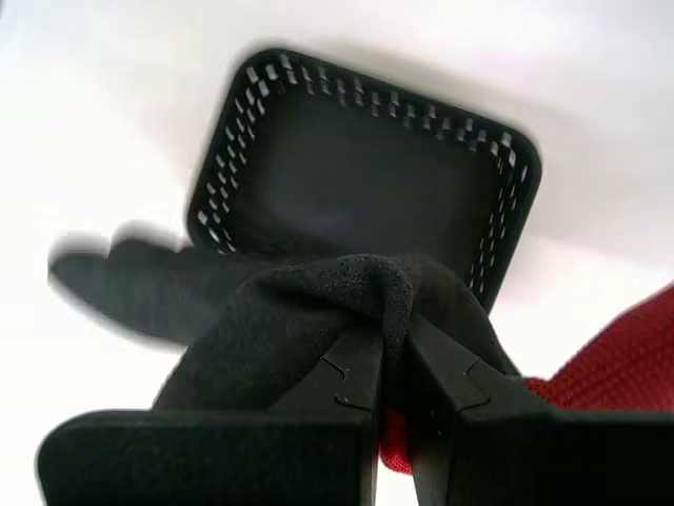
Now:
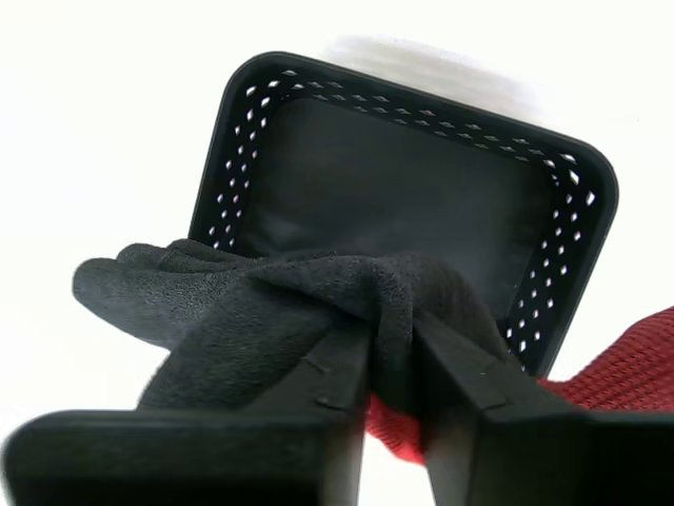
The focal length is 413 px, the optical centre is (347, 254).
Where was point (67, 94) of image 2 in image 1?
[94, 81]
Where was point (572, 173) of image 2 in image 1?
[510, 158]
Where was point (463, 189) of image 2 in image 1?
[425, 174]
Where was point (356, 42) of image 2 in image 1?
[341, 52]
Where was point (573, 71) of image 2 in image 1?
[513, 84]
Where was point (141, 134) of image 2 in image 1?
[155, 117]
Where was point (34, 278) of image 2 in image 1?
[42, 241]
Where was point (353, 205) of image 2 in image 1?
[332, 184]
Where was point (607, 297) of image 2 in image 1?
[543, 271]
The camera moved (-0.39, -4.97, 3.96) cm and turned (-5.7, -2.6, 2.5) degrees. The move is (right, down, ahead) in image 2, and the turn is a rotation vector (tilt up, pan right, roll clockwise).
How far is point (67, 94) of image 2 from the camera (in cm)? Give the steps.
Same point in image 1: (94, 81)
Lens distortion: small
Corrected for the turn = (94, 81) rotated by (5.7, 2.6, -2.5) degrees = (100, 47)
Disparity in y = 47 - 94 = -47 px
Pixels from centre = 47 - 254 = -207 px
Depth = (focal length * move down - pixels from centre * move ahead) / disparity = (413 * (-4.97) - (-207) * 3.96) / (-47) = (-2052.61 - (-819.72)) / (-47) = -1232.89 / (-47) = 26.2 cm
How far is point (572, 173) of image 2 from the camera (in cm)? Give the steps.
Same point in image 1: (510, 158)
Lens distortion: small
Corrected for the turn = (510, 158) rotated by (5.7, 2.6, -2.5) degrees = (532, 103)
Disparity in y = 103 - 173 = -70 px
Pixels from centre = 103 - 254 = -151 px
Depth = (focal length * move down - pixels from centre * move ahead) / disparity = (413 * (-4.97) - (-151) * 3.96) / (-70) = (-2052.61 - (-597.96)) / (-70) = -1454.65 / (-70) = 20.8 cm
